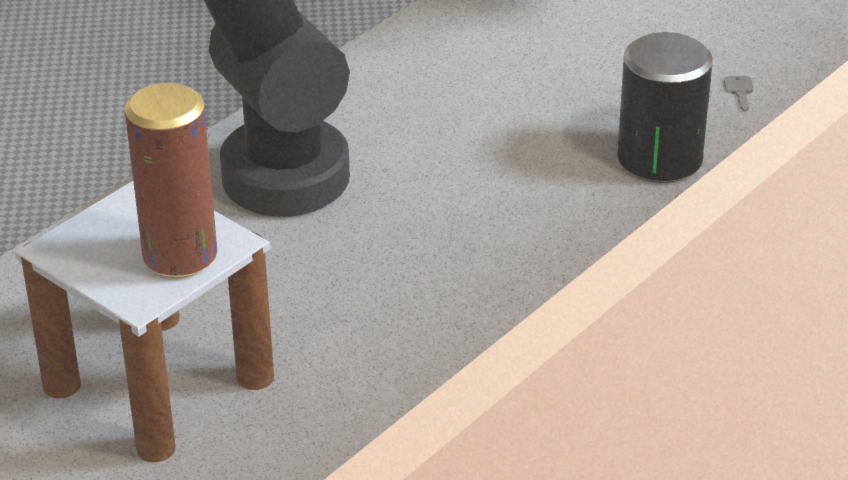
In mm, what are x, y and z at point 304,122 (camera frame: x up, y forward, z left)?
(96, 1620, 97)

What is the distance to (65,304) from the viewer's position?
1.447 m

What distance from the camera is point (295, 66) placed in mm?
1584

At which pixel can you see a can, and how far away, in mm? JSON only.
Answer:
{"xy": [664, 106], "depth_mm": 1647}

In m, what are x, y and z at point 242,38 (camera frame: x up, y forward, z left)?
(0.159, 1.570, 0.143)

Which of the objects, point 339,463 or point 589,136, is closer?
point 339,463

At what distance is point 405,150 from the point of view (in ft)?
5.709

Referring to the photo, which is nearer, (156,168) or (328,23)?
(156,168)

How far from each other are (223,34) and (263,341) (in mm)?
267

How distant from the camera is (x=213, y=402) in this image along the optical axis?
148.7 cm

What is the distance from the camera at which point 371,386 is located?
1.499m

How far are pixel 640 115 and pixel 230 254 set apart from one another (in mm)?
418

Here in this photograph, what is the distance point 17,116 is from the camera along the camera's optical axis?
10.162 feet

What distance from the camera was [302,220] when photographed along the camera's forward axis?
166.2 cm

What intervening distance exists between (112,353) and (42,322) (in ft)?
0.319

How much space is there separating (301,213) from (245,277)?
0.239 meters

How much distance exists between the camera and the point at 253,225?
165.7 centimetres

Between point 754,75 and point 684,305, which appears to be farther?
point 754,75
